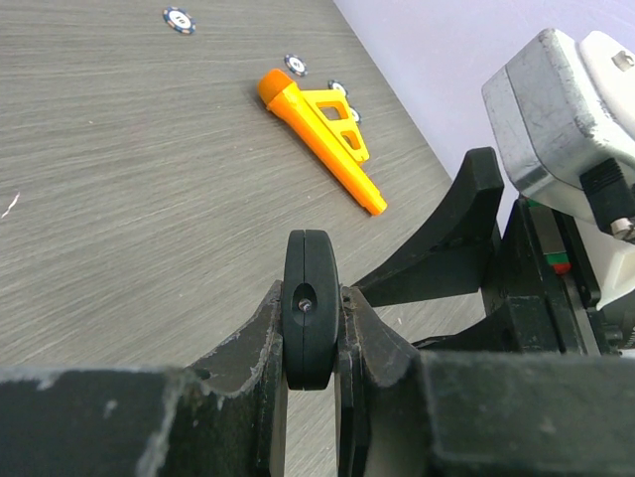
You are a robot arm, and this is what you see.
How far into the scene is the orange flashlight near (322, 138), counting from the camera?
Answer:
It's roughly 22.1in from the lens.
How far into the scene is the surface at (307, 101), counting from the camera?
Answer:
It's roughly 22.0in from the lens.
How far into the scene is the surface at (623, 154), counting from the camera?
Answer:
It's roughly 3.6in from the lens.
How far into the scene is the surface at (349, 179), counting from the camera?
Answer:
It's roughly 22.6in from the lens.
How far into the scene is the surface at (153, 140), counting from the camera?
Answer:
It's roughly 17.3in from the lens.
